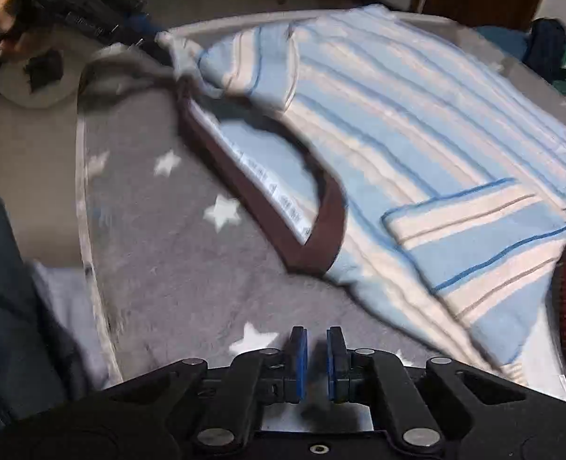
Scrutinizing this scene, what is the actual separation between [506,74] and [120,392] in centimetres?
63.5

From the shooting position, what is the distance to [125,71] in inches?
13.90

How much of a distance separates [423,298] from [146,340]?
0.167 m

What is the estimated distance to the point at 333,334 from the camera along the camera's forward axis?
12.6 cm

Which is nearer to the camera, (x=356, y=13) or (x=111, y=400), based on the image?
(x=111, y=400)

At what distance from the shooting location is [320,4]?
2496mm

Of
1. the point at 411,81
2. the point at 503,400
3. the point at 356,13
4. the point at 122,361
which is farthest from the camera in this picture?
the point at 356,13

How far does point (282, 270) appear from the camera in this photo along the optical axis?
21.1 centimetres

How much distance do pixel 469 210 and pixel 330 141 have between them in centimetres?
12.3

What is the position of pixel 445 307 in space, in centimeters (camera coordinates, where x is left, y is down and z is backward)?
(-10.1, 4.8, -19.9)

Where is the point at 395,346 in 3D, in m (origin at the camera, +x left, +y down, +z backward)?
(-0.064, 0.067, -0.186)

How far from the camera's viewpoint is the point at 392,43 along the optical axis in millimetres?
390

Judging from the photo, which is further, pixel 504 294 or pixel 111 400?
pixel 504 294

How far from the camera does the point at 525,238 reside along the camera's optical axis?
22.0cm

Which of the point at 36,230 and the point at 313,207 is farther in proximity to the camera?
the point at 36,230

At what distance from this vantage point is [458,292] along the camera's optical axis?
198 mm

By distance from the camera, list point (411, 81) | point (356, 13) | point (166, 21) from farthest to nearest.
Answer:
point (166, 21) → point (356, 13) → point (411, 81)

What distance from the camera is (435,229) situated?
8.87 inches

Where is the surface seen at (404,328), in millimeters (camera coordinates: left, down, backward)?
(-71, 58, -192)

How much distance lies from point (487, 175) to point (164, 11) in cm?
287.7

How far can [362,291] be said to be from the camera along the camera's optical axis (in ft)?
0.659

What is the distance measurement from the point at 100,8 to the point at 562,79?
157.8 centimetres

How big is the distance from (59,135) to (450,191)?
1.761 metres
